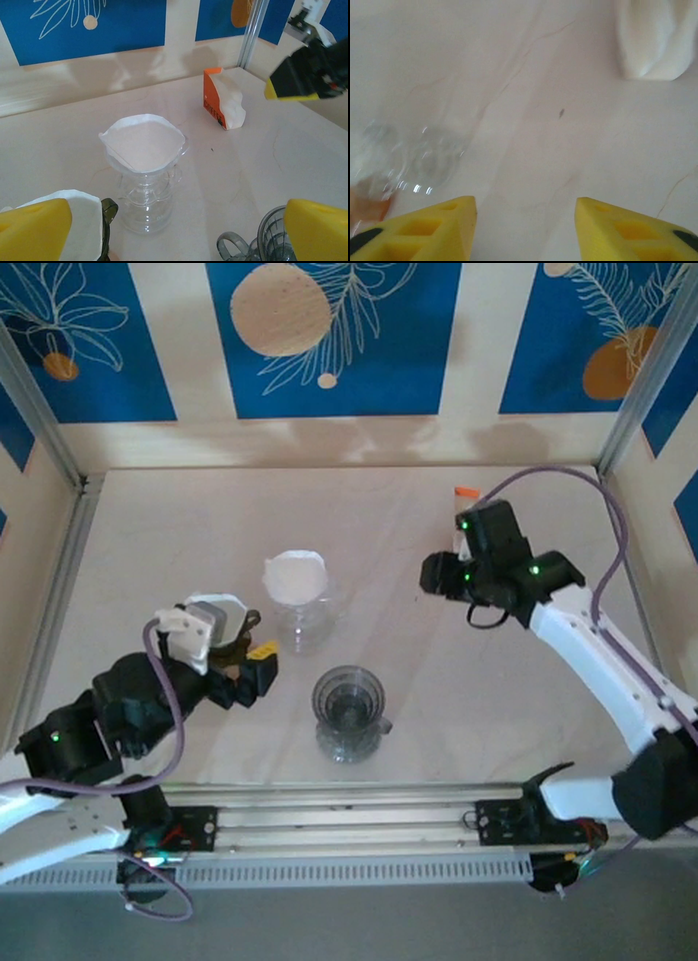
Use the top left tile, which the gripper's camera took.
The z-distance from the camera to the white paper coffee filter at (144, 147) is 11.3 inches.
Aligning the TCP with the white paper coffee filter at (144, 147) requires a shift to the left.
